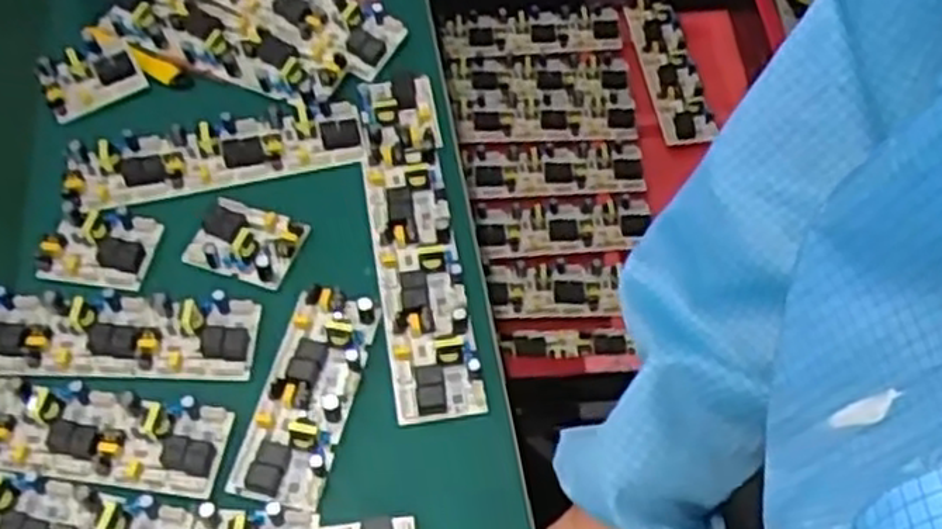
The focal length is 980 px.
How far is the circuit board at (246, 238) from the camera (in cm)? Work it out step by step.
Endpoints: (198, 229), (295, 259)
Real size ~ 7.8 cm
Size in the image = sqrt((295 - 198)**2 + (259 - 229)**2) = 102 px
Depth = focal length * real size / size in the image = 980 * 7.8 / 102 = 74.9 cm
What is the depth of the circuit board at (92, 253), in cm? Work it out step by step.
Endpoints: (40, 241), (153, 257)
Real size ~ 8.8 cm
Size in the image = sqrt((153 - 40)**2 + (257 - 241)**2) = 114 px
Depth = focal length * real size / size in the image = 980 * 8.8 / 114 = 75.6 cm
